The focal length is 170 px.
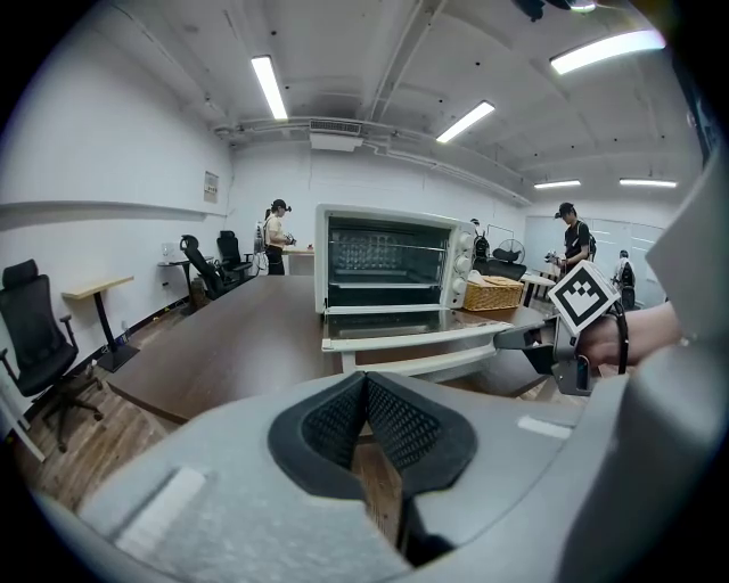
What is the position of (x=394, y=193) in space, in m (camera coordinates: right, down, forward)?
(0.700, -2.158, 3.519)

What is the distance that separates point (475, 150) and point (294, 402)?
16.726 feet

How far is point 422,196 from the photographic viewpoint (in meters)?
3.62

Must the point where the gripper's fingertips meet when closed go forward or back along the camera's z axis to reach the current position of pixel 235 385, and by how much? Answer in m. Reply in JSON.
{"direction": "forward", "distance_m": 0.084}

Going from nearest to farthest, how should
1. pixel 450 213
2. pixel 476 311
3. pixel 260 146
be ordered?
pixel 476 311, pixel 260 146, pixel 450 213

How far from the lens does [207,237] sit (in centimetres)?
252.6

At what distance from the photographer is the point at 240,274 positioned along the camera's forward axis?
6.149 ft

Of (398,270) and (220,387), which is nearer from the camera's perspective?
(220,387)

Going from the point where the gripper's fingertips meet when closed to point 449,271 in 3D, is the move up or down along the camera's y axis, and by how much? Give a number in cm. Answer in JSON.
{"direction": "up", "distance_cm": 10.2}

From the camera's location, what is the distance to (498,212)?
4.01m

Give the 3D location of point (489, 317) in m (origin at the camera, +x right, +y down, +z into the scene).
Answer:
(0.409, 0.090, 0.483)

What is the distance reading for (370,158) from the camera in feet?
10.60

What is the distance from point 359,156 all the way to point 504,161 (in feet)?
12.27

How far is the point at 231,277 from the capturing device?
77.33 inches

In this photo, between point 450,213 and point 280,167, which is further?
point 450,213

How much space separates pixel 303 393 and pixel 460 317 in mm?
513

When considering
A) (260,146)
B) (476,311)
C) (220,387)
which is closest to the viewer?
(220,387)

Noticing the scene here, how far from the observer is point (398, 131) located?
7.858 feet

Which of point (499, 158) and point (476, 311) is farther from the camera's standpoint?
point (499, 158)

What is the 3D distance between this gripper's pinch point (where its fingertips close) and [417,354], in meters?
0.21

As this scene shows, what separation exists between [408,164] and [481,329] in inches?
171.99

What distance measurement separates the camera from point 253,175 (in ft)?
9.57

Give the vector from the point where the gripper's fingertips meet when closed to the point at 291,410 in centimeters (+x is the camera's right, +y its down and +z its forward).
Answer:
(-4.0, 0.0, -4.6)

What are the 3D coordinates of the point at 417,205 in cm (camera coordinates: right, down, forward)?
(125.9, -195.5, 367.6)

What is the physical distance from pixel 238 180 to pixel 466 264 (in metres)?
4.50

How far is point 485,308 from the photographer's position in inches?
20.96

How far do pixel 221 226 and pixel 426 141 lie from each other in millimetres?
4719
